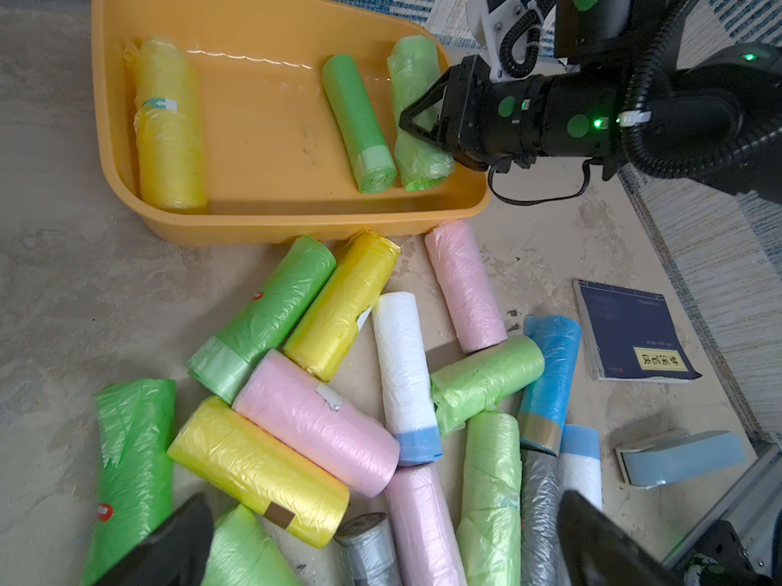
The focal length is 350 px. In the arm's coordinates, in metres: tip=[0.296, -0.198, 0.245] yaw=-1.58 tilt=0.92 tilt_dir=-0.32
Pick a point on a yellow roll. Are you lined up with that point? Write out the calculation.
Yellow roll: at (220, 447)
Spot straight below the gripper: (292, 477)
Error right in the picture ≈ -0.051 m
Error up in the picture ≈ 0.019 m
Picture right, in the arm's axes = (cos(yaw), sin(yaw)) = (cos(-1.58), sin(-1.58)) = (-0.009, -1.000)
Picture up, in the arm's axes = (-sin(yaw), cos(yaw)) = (1.000, -0.009)
Move = error right × picture right + error up × picture up = -0.051 × (-0.009, -1.000) + 0.019 × (1.000, -0.009) = (0.019, 0.051) m
Target = tip + move = (0.296, -0.198) + (0.019, 0.051) = (0.315, -0.147) m
Distance to move = √(0.019² + 0.051²) = 0.054 m
Lined up (within 0.02 m)? 0.054 ≥ 0.02, so no
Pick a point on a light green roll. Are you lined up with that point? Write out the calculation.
Light green roll: at (490, 504)
Spot straight below the gripper: (292, 477)
Error right in the picture ≈ 0.167 m
Error up in the picture ≈ -0.022 m
Picture right, in the arm's axes = (cos(yaw), sin(yaw)) = (cos(-1.58), sin(-1.58)) = (-0.009, -1.000)
Picture up, in the arm's axes = (-sin(yaw), cos(yaw)) = (1.000, -0.009)
Move = error right × picture right + error up × picture up = 0.167 × (-0.009, -1.000) + (-0.022) × (1.000, -0.009) = (-0.024, -0.167) m
Target = tip + move = (0.296, -0.198) + (-0.024, -0.167) = (0.272, -0.365) m
Distance to move = √((-0.024)² + (-0.167)²) = 0.169 m
Lined up (within 0.02 m)? 0.169 ≥ 0.02, so no
